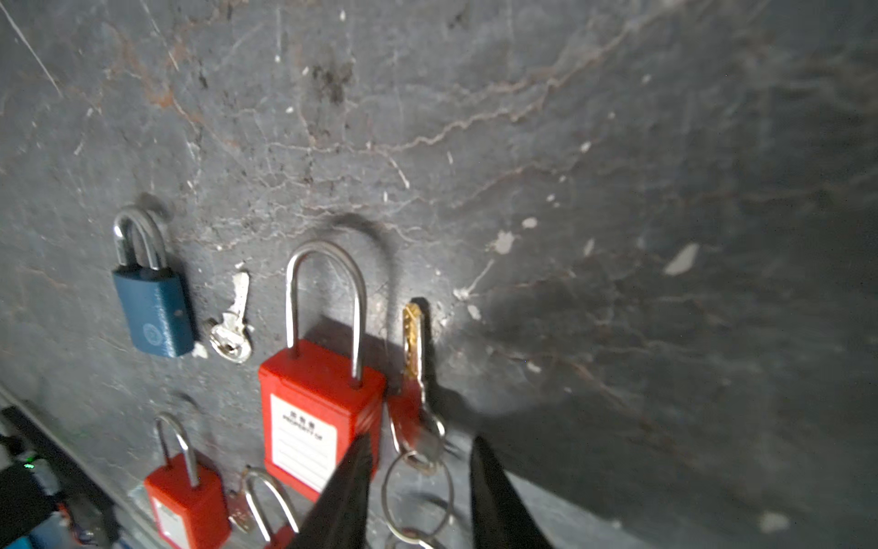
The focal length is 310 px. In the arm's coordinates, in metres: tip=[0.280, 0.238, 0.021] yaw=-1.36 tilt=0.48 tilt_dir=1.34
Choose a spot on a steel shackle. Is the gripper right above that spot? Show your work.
Steel shackle: at (359, 316)
Where the gripper would land: (426, 433)
Offset right in the image ≈ -0.022 m
Offset up in the image ≈ 0.036 m
Image right, in the arm's axes = (cos(yaw), sin(yaw)) = (cos(-1.36), sin(-1.36)) = (0.209, -0.978)
Image up, in the arm's axes = (-sin(yaw), cos(yaw)) = (0.978, 0.209)
Move = offset right * image right + offset up * image up = -0.022 * (0.209, -0.978) + 0.036 * (0.978, 0.209) = (0.031, 0.029) m
New position = tip + move = (0.280, 0.238) + (0.031, 0.029) = (0.311, 0.267) m
Length of the move = sqrt(0.031^2 + 0.029^2) = 0.042 m
Lined up (within 0.02 m)? 0.042 >= 0.02, so no
